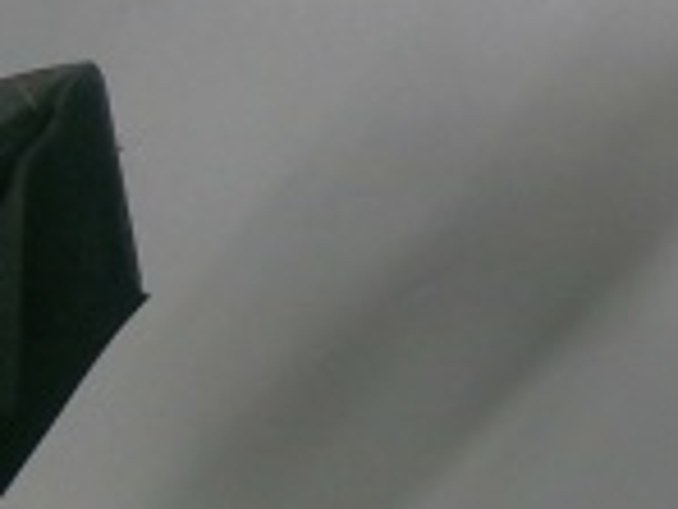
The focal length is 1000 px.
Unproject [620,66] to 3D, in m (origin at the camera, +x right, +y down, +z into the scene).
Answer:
(0.038, -0.026, 0.131)

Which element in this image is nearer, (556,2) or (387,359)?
(556,2)

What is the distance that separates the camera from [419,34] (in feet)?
0.436

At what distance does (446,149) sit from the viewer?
13.8cm

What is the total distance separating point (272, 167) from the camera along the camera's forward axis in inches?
5.59

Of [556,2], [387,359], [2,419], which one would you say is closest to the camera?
[2,419]

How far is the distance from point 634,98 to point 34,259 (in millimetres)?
84

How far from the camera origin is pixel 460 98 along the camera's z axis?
0.445 feet

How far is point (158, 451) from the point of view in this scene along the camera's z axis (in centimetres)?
16.0

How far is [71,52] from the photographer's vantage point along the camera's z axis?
0.139 metres

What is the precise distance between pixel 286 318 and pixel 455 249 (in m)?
0.026

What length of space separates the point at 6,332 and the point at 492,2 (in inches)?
3.07

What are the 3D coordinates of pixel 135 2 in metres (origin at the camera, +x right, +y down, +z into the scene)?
(-0.026, -0.033, 0.136)

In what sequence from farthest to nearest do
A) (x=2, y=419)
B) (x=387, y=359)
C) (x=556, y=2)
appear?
(x=387, y=359), (x=556, y=2), (x=2, y=419)

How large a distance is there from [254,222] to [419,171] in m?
0.024

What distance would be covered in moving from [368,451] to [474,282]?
3.2 centimetres

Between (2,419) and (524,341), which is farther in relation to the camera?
(524,341)

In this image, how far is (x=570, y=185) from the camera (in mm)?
138

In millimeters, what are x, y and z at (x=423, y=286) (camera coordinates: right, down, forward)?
(13, 5, 146)

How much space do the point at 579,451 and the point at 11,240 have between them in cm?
10.2

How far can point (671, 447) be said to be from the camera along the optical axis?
15.2cm

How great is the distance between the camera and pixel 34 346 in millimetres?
81
